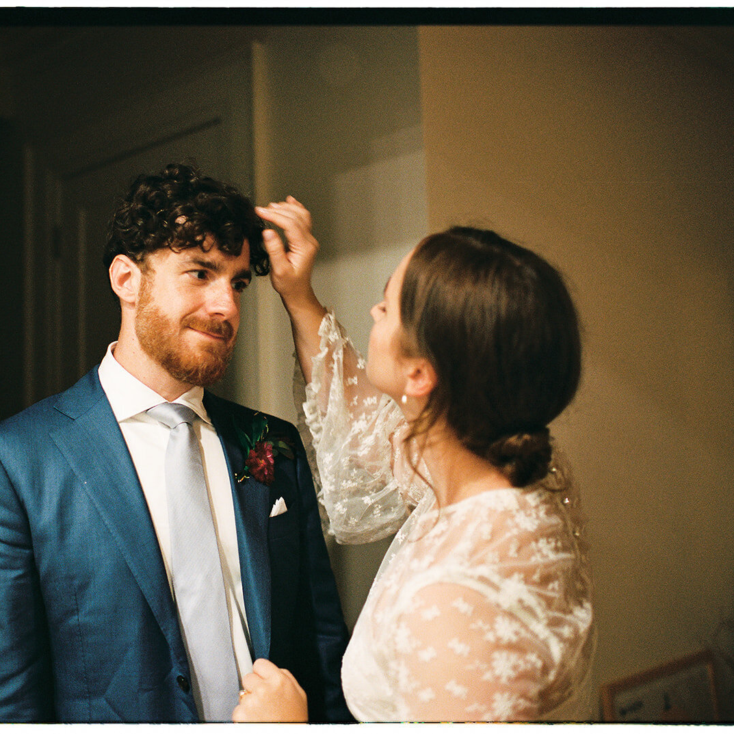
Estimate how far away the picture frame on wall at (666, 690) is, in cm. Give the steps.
Edges: (601, 690), (715, 685)
Actual span ≈ 20.3 cm
Apparent span = √((715 - 601)² + (690 - 685)²) = 114 px
Focal length ≈ 790 px
Depth = focal length · actual span / apparent span = 790 · 20.3 / 114 = 140.7 cm
